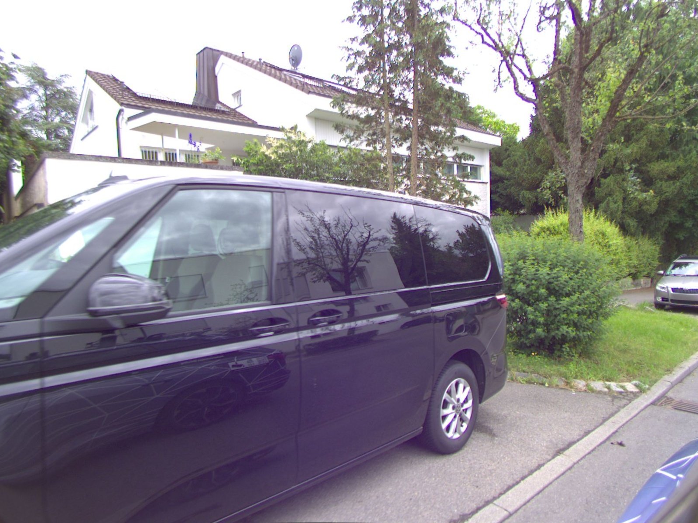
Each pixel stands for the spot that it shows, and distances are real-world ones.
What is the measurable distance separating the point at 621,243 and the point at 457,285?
16731 millimetres

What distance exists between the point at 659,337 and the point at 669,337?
31 cm

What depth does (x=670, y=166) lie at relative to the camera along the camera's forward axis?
18.1 m

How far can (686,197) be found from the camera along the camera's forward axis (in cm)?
1904

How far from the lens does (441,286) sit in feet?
10.4

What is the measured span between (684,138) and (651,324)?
1734 centimetres

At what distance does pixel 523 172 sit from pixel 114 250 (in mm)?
22396

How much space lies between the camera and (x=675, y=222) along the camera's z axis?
2319 centimetres

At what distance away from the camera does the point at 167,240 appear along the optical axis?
3316 mm

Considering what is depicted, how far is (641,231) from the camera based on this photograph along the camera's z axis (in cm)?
2033

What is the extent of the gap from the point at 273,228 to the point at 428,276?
131 centimetres

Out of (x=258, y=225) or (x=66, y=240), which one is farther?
(x=66, y=240)

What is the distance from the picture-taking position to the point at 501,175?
26788 mm

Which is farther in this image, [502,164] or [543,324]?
[502,164]

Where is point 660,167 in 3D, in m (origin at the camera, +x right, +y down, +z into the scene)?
(12.49, -3.65, 18.21)

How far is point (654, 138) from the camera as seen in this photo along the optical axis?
19175 millimetres

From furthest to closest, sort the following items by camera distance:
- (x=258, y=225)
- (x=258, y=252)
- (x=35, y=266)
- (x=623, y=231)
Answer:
(x=623, y=231), (x=35, y=266), (x=258, y=225), (x=258, y=252)

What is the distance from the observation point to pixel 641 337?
706 centimetres

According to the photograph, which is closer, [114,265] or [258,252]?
[114,265]

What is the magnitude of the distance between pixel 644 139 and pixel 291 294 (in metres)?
19.4

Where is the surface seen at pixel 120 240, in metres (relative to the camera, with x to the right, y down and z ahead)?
(-0.93, -0.08, 1.71)

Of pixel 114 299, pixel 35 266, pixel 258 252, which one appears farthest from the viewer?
pixel 114 299

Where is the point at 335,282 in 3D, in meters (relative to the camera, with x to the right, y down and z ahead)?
(-0.11, 0.16, 3.42)
